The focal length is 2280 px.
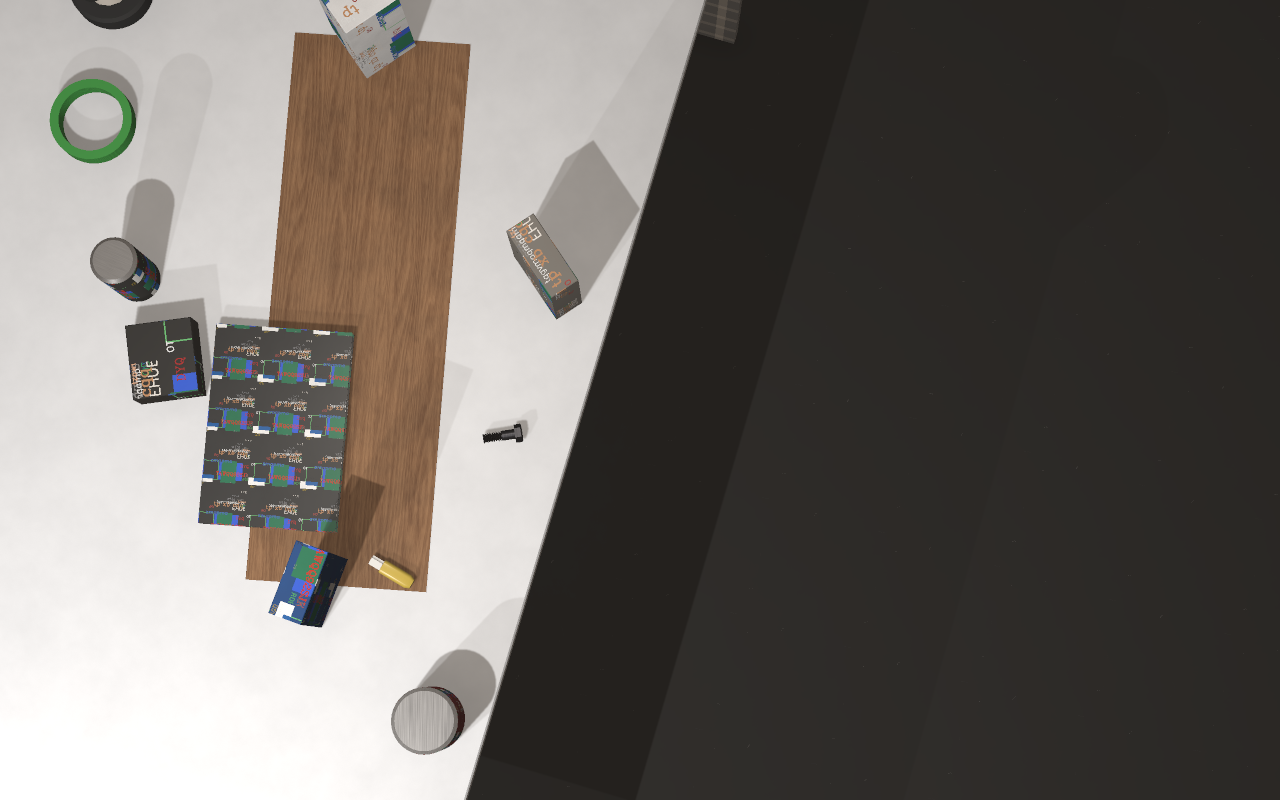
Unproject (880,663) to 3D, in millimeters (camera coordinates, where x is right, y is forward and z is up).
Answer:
(375, 3562, -411)

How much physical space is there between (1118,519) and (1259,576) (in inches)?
9.29

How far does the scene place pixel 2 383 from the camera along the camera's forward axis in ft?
8.774

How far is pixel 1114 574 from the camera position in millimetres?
3577

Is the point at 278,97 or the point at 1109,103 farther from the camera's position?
the point at 1109,103

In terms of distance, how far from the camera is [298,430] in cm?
265.0

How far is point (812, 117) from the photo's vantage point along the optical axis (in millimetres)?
3664

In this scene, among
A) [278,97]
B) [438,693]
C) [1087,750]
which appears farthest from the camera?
[1087,750]

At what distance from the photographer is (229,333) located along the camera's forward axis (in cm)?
266.3

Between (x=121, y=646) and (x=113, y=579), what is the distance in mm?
78

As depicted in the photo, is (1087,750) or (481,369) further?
(1087,750)

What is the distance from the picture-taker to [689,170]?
3.654 metres

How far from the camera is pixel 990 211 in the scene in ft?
11.960

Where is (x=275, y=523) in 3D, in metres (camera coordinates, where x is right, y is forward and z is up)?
(-0.421, 2.637, -0.143)

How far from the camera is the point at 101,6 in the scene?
2691 mm

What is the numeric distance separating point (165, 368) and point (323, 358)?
0.592 ft

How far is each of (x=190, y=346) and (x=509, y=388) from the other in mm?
371
